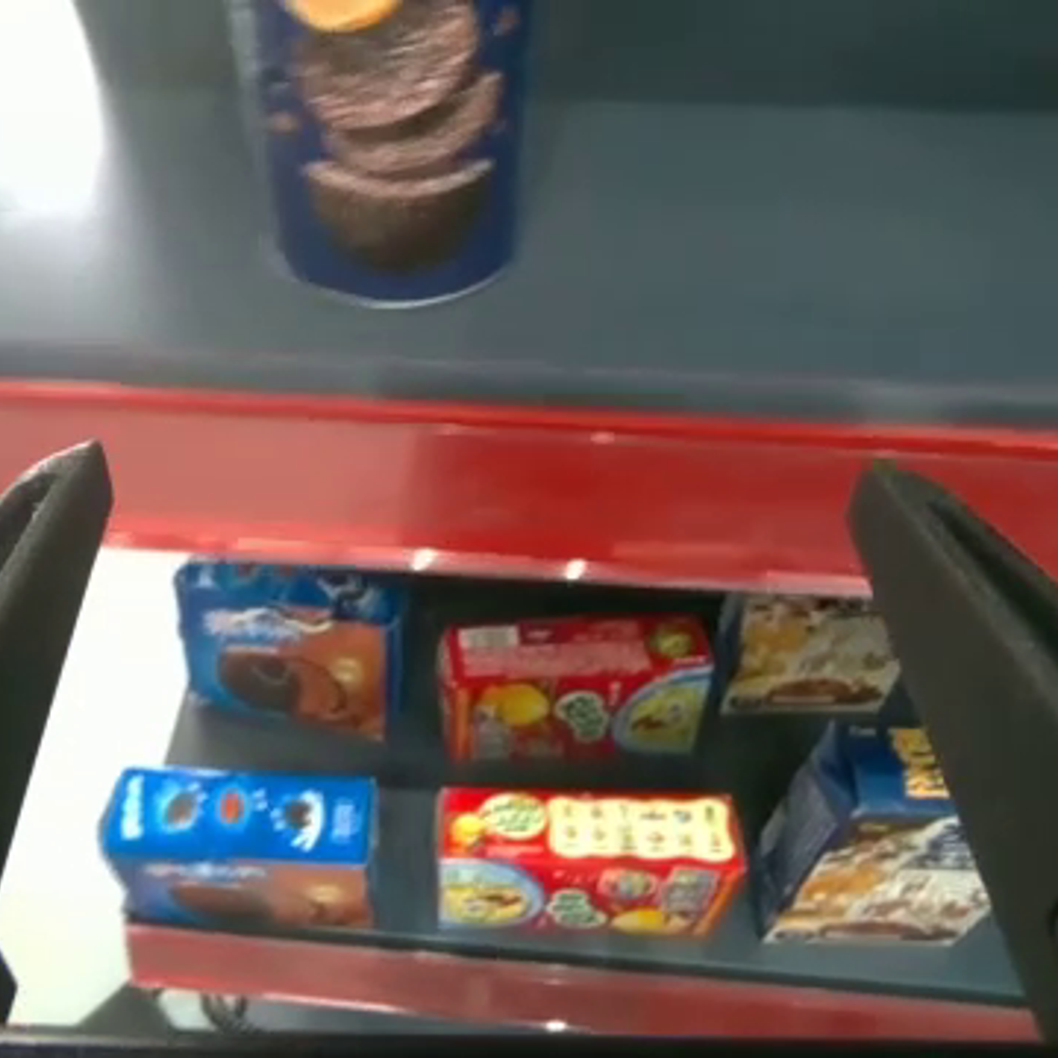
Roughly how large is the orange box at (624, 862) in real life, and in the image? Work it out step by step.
True size ~ 15.2 cm
Edges: (437, 858), (746, 865)
Size in pixels = sqrt((746 - 437)**2 + (865 - 858)**2) = 309 px
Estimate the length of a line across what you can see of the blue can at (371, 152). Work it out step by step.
True size ~ 6.0 cm
Edges: (263, 152), (518, 152)
Size in pixels = 518 - 263 = 255 px
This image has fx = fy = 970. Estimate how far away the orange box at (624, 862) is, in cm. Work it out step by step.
Depth = focal length * true size / size in pixels = 970 * 15.2 / 309 = 47.7 cm
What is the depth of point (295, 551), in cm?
23.9
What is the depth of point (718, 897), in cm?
49.3
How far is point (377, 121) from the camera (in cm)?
20.8
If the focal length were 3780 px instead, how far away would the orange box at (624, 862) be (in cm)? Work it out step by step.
Depth = focal length * true size / size in pixels = 3780 * 15.2 / 309 = 185.9 cm
